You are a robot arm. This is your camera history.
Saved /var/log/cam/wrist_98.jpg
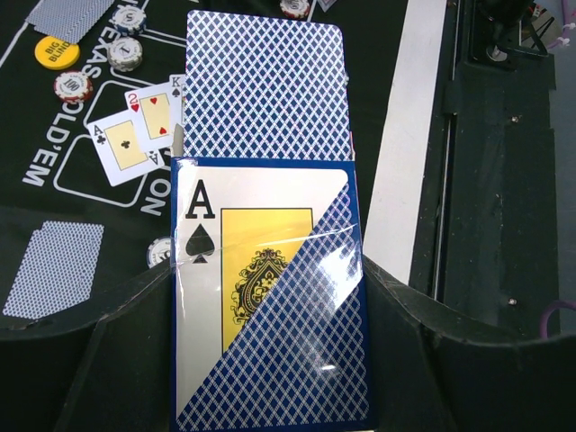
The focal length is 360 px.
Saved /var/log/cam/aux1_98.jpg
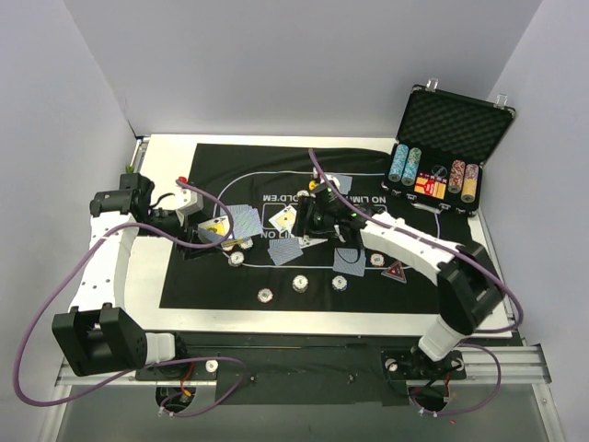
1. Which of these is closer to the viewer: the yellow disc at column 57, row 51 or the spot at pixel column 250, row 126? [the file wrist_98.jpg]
the spot at pixel column 250, row 126
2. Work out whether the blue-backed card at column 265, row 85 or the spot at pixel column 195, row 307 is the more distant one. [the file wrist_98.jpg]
the blue-backed card at column 265, row 85
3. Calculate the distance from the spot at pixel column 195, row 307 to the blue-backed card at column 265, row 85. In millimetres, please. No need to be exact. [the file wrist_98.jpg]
83mm
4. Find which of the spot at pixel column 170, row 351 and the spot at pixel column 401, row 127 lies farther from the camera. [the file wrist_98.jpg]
the spot at pixel column 401, row 127
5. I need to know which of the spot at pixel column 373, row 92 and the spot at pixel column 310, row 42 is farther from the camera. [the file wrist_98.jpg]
the spot at pixel column 373, row 92
